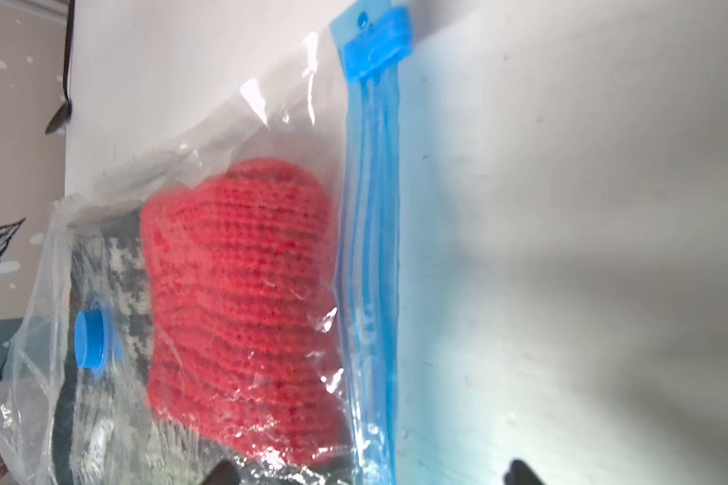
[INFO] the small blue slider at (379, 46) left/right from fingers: 4 mm right
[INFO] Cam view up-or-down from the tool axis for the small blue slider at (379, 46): up
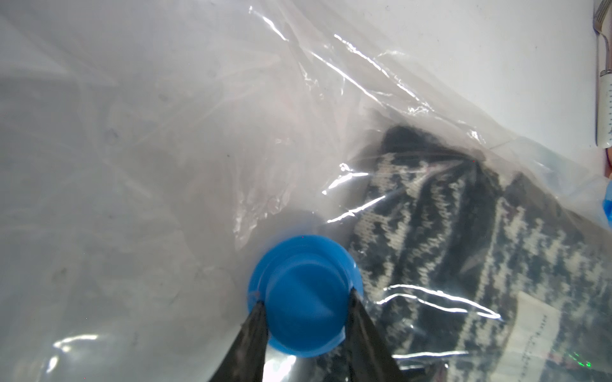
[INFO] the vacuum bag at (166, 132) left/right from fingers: 56 mm left
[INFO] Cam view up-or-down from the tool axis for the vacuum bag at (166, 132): up
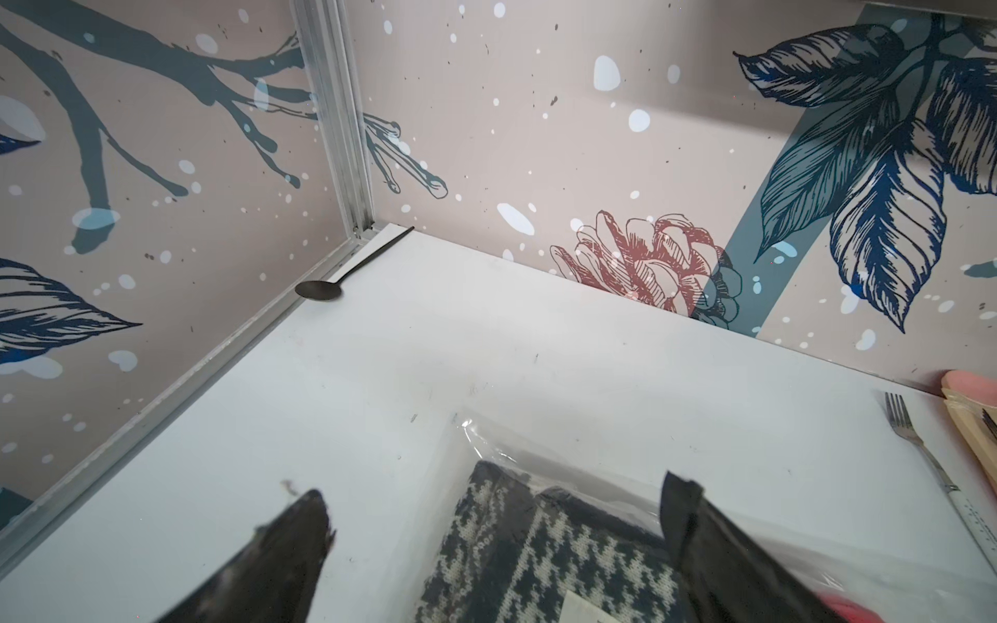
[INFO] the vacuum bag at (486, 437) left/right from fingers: 10 mm left
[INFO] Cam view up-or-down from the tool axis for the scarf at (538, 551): down
